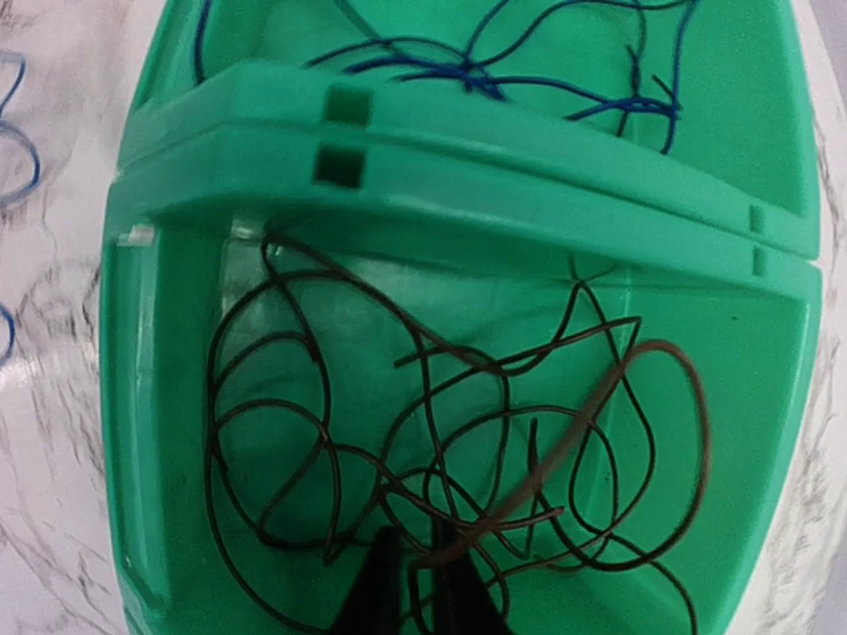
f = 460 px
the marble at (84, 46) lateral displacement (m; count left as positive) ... 0.117
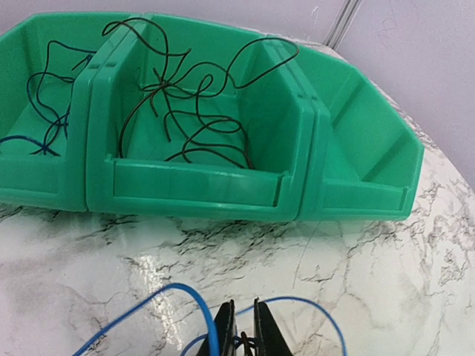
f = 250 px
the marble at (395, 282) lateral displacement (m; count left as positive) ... -0.129
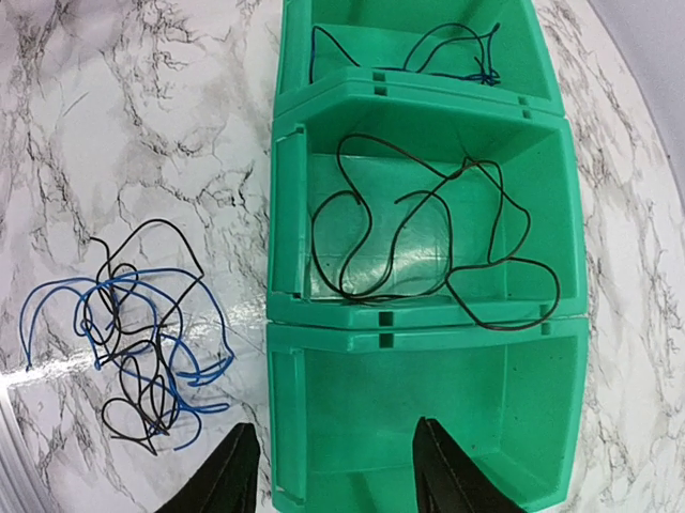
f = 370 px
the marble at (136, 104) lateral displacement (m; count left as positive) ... 0.151
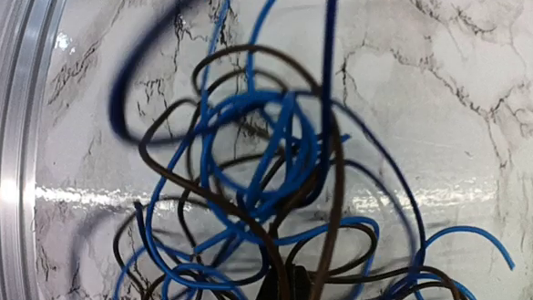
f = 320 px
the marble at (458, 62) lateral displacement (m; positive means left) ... -0.067
